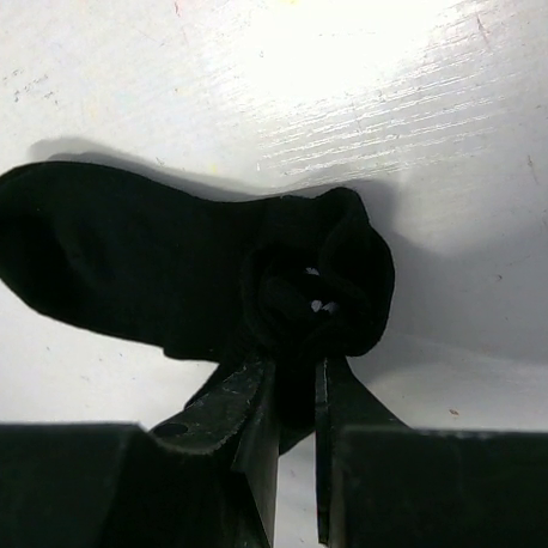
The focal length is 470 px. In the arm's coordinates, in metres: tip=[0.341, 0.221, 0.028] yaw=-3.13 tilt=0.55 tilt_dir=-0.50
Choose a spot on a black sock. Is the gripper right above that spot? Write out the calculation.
Black sock: pixel (108, 250)
Going straight down, the gripper lands at: (330, 308)
Error right in the image ≈ -0.097 m
Error up in the image ≈ 0.001 m
Image right, in the arm's axes = (cos(yaw), sin(yaw)) = (cos(-3.13), sin(-3.13)) = (-1.000, -0.012)
Image up, in the arm's axes = (-sin(yaw), cos(yaw)) = (0.012, -1.000)
Move = error right * image right + error up * image up = -0.097 * (-1.000, -0.012) + 0.001 * (0.012, -1.000) = (0.097, 0.000) m
Target = tip + move = (0.341, 0.221) + (0.097, 0.000) = (0.438, 0.221) m
Length of the move = sqrt(0.097^2 + 0.000^2) = 0.097 m
Lined up (within 0.02 m)? 0.097 >= 0.02, so no
